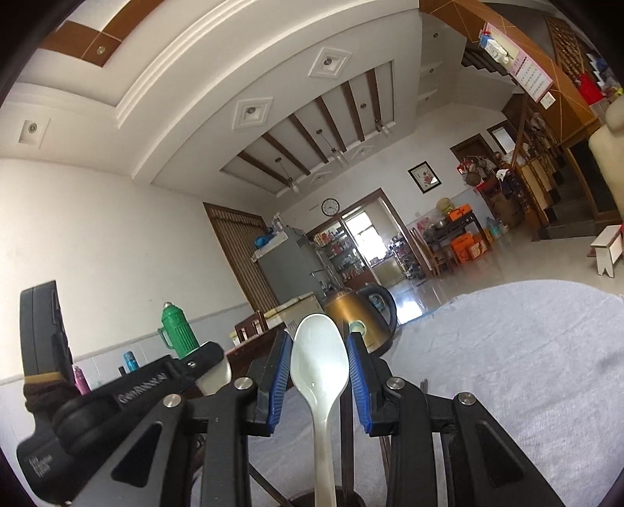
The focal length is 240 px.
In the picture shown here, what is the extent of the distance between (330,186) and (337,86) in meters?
2.488

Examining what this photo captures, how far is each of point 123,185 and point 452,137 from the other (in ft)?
18.073

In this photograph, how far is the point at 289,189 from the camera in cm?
420.0

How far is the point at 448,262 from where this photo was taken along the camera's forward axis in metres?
3.682

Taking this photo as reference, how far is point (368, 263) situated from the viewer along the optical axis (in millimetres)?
4651

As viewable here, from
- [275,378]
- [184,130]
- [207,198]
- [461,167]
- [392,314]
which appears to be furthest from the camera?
[461,167]

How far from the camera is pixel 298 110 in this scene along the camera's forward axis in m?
2.361

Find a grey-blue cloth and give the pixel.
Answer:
(507,370)

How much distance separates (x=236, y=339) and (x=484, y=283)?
256.0 centimetres

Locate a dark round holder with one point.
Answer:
[304,501]

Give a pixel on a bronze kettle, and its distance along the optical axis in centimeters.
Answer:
(359, 319), 62.2 centimeters

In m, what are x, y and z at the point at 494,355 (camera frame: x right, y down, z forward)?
(0.276, 0.124, 0.280)

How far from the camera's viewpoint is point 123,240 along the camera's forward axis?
1456 millimetres

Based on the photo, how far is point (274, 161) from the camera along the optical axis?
3.193m

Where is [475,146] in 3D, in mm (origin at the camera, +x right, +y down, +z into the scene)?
(3345, -2692, 3646)

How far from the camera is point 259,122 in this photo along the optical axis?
7.067ft

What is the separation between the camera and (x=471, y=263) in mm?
3205

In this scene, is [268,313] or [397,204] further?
[397,204]

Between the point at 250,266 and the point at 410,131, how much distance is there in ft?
13.129

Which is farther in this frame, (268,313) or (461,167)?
(461,167)
